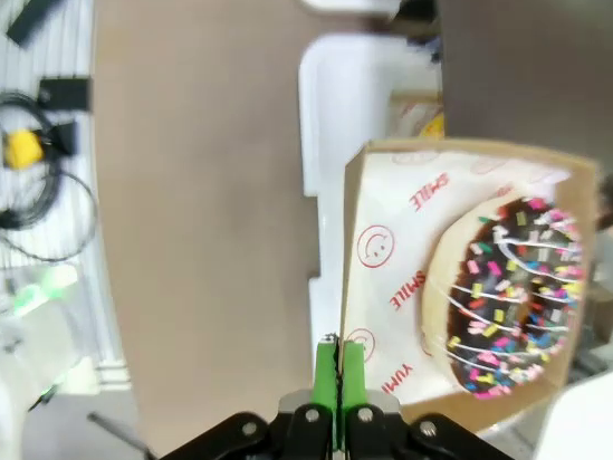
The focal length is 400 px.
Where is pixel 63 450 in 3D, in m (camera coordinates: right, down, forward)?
(-1.124, 0.981, 1.409)

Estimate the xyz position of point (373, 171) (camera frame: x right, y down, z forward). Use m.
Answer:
(0.026, -0.023, 0.153)

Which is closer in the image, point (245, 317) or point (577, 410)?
point (245, 317)

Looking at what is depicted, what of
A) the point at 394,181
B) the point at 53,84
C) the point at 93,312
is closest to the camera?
the point at 394,181

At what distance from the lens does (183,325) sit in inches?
19.36

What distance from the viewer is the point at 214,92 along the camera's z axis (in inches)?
17.67

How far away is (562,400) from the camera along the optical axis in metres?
0.630

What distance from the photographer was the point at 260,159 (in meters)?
0.470

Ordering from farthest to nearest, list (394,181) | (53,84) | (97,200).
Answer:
(53,84)
(97,200)
(394,181)

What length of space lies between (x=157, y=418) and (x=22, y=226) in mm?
385

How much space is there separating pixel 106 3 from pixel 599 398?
3.646 ft

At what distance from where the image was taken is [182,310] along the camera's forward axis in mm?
488

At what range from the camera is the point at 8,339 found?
442mm

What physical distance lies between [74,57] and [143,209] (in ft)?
1.053

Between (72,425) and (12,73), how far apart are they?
149.7cm

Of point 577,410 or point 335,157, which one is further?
point 577,410

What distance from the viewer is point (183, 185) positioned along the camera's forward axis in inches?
18.23

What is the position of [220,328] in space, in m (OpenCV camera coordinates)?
(-0.111, 0.126, 0.500)

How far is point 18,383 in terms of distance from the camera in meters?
0.407

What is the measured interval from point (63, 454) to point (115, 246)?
1.641 metres

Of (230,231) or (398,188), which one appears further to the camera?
(230,231)

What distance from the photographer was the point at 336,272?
50.0 cm

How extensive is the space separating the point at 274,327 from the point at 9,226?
0.479 m
